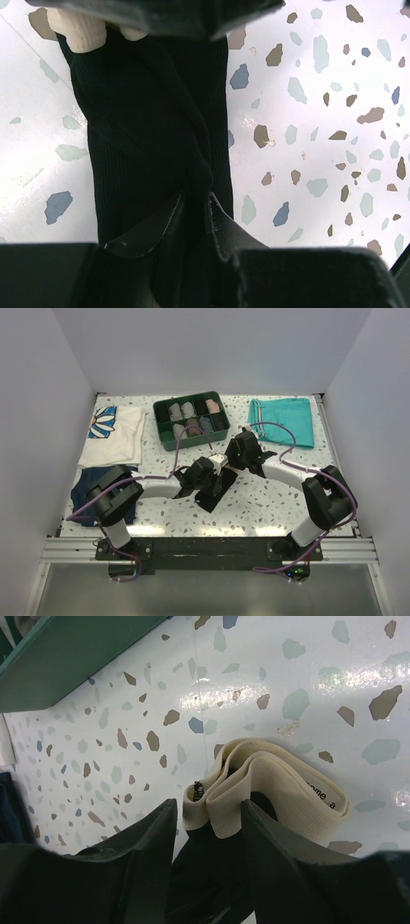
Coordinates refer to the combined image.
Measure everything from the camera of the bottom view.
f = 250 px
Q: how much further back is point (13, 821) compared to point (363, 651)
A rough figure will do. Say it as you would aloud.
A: Two hundred twenty-eight millimetres.
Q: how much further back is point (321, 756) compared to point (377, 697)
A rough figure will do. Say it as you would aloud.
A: Twenty-two millimetres.
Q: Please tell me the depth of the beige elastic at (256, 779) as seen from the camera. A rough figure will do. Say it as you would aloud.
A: One hundred sixty-one millimetres.
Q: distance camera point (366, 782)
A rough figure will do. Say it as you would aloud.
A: One hundred fifty-seven millimetres.
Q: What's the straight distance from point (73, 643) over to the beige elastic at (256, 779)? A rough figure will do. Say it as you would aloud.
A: One hundred sixty millimetres.
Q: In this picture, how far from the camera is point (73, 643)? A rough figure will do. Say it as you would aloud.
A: One hundred seventy-eight millimetres.
